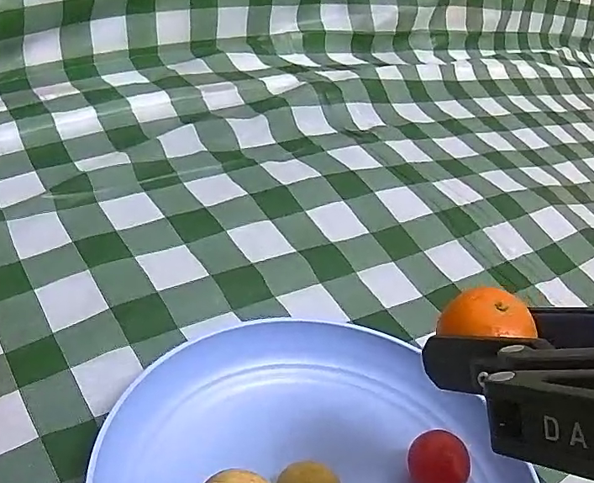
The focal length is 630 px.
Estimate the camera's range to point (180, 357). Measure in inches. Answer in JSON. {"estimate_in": 11.1}
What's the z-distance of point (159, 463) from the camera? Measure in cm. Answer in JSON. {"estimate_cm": 25.5}
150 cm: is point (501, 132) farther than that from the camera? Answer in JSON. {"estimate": false}
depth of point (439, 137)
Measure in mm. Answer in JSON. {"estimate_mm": 567}
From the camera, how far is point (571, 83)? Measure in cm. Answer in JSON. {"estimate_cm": 79.3}
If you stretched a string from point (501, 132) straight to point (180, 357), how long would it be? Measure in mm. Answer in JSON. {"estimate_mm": 457}
